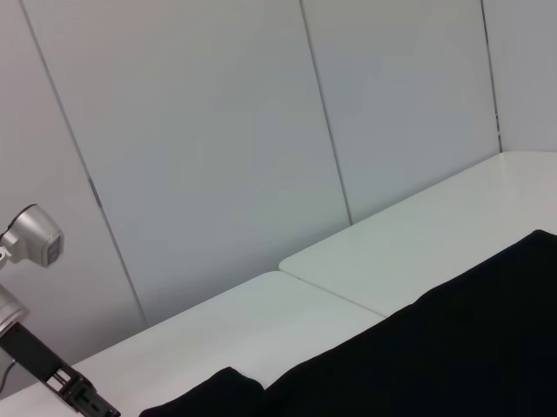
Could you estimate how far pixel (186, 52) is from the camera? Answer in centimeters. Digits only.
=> 79.1
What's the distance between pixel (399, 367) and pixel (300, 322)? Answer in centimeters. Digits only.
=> 17.6
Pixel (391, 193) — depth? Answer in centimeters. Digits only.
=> 101.5
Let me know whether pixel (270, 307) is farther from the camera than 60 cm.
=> yes
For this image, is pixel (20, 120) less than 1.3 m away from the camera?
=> yes
